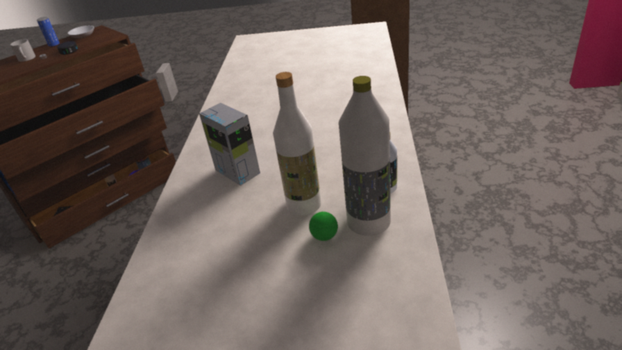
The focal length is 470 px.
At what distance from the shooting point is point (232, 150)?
103.6 centimetres

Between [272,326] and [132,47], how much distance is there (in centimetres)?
189.7

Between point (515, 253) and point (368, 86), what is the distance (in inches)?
60.54

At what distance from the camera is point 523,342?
5.499 ft

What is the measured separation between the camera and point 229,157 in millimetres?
1059

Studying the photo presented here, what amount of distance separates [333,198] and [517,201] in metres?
1.555

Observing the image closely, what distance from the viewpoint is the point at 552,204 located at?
7.263 feet

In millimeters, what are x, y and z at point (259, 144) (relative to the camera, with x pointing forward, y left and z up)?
(1230, 133, 81)

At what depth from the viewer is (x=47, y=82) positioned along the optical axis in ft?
6.746

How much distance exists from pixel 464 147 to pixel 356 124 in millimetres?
2038

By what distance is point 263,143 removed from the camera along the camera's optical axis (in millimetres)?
1230

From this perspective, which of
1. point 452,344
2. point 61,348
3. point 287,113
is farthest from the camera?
point 61,348

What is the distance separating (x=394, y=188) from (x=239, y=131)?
35.8cm

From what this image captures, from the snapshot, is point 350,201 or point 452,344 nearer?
point 452,344

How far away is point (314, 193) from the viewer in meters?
0.967

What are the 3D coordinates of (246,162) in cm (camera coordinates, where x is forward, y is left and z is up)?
(107.8, 14.9, 2.8)

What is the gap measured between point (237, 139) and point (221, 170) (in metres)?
0.128

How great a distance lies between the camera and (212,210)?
1034 millimetres

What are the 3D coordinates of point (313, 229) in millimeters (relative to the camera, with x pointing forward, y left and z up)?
(892, -5, -103)

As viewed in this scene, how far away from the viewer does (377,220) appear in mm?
896

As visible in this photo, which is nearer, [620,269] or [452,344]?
[452,344]

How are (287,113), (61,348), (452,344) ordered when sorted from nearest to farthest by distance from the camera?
(452,344), (287,113), (61,348)

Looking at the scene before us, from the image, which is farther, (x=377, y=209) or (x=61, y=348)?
(x=61, y=348)
